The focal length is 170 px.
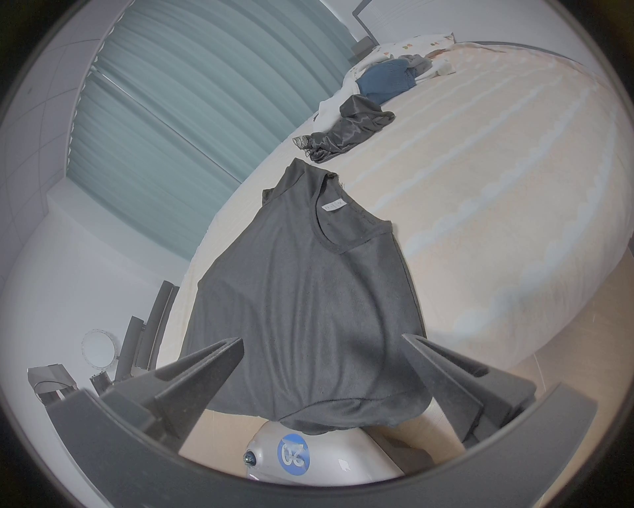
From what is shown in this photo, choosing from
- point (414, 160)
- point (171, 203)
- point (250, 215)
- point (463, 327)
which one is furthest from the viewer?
point (171, 203)

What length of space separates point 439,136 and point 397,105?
23.0 centimetres

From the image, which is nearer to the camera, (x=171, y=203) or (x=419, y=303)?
(x=419, y=303)

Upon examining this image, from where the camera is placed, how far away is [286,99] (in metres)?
1.15

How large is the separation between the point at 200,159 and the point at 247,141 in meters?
0.52

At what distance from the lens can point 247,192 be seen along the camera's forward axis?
83.6 cm

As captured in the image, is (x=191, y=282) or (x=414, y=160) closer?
(x=414, y=160)

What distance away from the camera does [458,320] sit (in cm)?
9.0

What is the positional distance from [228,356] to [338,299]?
10.9cm

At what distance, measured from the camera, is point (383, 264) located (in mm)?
146

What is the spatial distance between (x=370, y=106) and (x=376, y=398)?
1.442 ft

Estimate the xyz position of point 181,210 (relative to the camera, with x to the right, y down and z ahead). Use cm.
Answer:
(-164.8, -52.6, 171.9)

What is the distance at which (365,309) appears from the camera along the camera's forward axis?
0.14 m

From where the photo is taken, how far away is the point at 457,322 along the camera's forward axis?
0.296 feet

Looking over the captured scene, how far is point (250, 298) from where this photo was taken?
0.878ft

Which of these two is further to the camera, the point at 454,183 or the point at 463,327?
the point at 454,183

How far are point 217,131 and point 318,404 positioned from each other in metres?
1.90

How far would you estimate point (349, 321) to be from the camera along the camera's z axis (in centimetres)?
14.1

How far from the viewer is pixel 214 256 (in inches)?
24.11

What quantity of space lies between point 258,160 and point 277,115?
458mm

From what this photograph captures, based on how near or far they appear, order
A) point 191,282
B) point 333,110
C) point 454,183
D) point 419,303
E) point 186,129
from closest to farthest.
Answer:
point 419,303 → point 454,183 → point 333,110 → point 191,282 → point 186,129

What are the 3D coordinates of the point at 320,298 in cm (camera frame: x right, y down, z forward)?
(0.5, 4.7, 17.5)

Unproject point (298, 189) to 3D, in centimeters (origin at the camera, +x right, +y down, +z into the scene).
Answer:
(-3.9, -14.0, 35.9)
